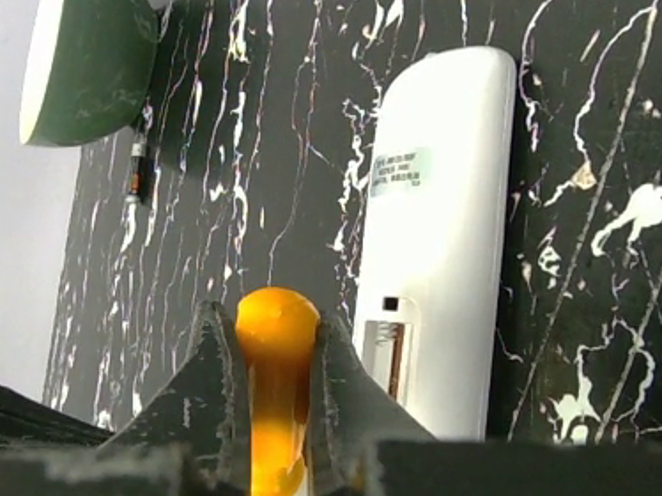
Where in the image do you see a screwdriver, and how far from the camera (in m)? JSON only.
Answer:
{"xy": [278, 385], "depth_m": 0.123}

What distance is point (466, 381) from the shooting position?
0.168m

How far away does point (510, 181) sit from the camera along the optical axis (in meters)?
0.180

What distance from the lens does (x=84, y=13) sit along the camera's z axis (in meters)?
0.445

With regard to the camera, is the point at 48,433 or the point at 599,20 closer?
the point at 599,20

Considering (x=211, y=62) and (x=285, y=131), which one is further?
(x=211, y=62)

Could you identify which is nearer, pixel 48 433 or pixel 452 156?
pixel 452 156

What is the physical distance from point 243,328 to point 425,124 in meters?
0.085

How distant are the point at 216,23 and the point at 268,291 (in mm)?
308

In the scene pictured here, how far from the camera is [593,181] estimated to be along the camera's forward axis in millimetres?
158

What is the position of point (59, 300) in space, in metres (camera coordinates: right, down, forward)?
(-0.271, 0.052, 0.679)

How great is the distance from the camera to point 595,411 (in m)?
0.149

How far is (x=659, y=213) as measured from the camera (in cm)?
14.3

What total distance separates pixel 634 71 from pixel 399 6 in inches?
4.07

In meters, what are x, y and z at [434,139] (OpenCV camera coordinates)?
(0.026, -0.028, 0.178)

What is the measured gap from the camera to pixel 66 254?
0.686m

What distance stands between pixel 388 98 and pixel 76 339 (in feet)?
1.540

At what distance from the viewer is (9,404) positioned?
0.264 m
